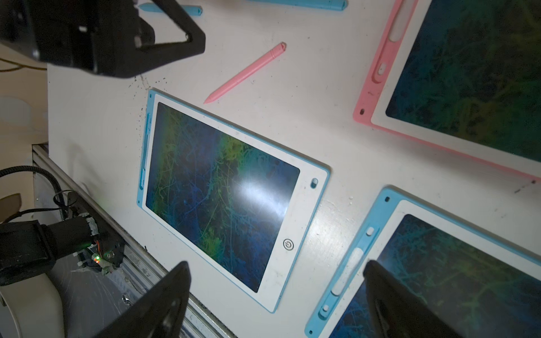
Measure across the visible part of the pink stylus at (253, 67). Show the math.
Real span ~ 11.9 cm
Edge pixels: (204, 103), (286, 44)
Span in the image = sqrt((286 - 204)**2 + (103 - 44)**2) = 101 px
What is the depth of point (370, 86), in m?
0.17
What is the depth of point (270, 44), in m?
0.20
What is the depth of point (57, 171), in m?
0.46
